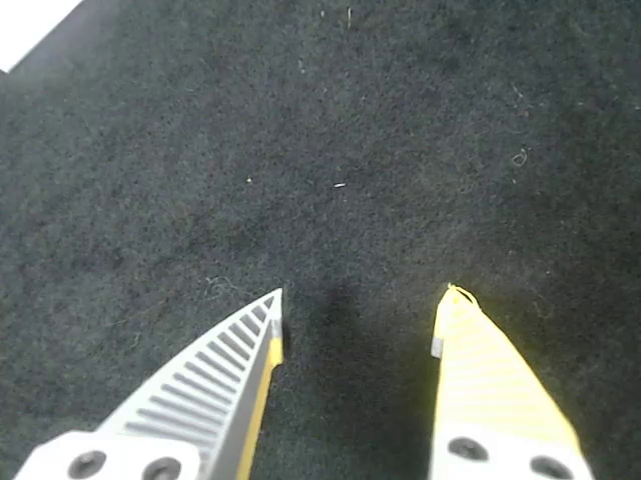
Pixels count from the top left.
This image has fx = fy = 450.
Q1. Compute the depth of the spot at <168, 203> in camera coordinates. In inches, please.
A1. 5.6

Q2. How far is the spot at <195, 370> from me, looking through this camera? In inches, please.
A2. 3.8

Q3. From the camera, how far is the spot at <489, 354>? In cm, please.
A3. 10.1

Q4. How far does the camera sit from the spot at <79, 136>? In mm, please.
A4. 141

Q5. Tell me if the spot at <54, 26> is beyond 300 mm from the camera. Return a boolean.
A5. false

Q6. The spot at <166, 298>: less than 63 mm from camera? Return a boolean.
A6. false

